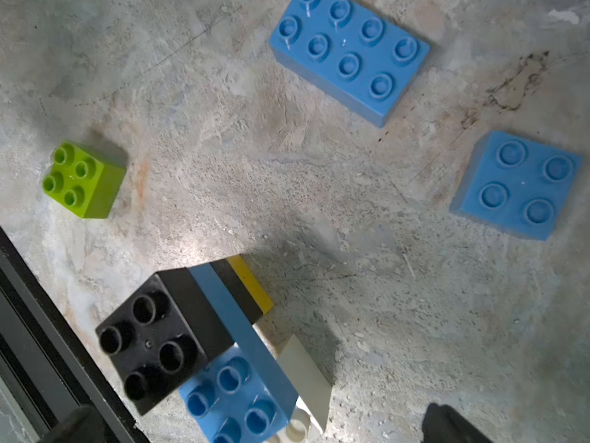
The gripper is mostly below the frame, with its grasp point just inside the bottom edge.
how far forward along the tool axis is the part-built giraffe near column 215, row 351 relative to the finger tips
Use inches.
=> About 0.9 inches.
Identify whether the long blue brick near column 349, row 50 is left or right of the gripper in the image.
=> Right.
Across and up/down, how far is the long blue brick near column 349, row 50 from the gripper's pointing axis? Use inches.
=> Right by 1.5 inches, up by 3.5 inches.
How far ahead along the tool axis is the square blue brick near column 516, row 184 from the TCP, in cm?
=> About 6.2 centimetres.
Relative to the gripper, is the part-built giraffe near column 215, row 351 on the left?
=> Yes.
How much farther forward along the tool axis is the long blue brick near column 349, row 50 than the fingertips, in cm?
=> About 9.7 centimetres.
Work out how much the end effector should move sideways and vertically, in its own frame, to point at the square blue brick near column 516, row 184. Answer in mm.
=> Right by 99 millimetres, up by 45 millimetres.
